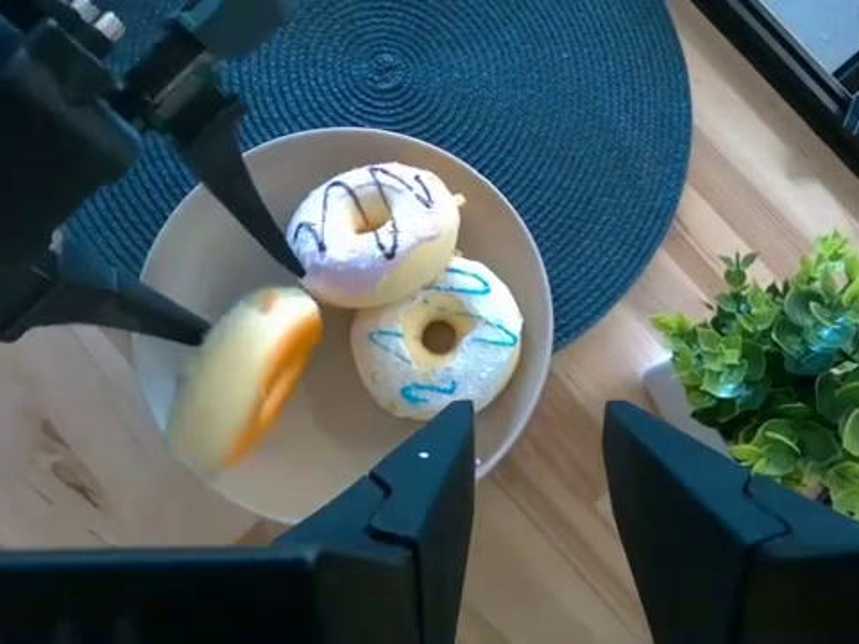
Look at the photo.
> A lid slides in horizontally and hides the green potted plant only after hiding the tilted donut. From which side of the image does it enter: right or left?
left
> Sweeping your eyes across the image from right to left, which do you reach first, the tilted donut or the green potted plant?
the green potted plant
